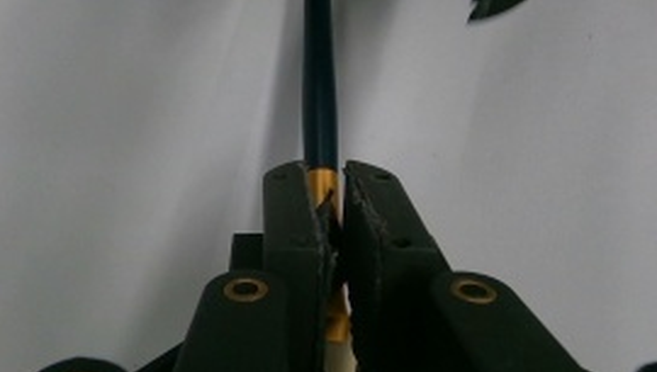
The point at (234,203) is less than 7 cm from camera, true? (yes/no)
no

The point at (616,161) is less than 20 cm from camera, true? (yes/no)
yes

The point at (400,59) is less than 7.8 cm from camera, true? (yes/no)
no

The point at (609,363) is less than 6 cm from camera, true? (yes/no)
no

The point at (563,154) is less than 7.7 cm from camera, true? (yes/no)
no

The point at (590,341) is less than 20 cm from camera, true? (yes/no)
yes

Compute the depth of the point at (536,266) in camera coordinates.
14.3 cm or so.

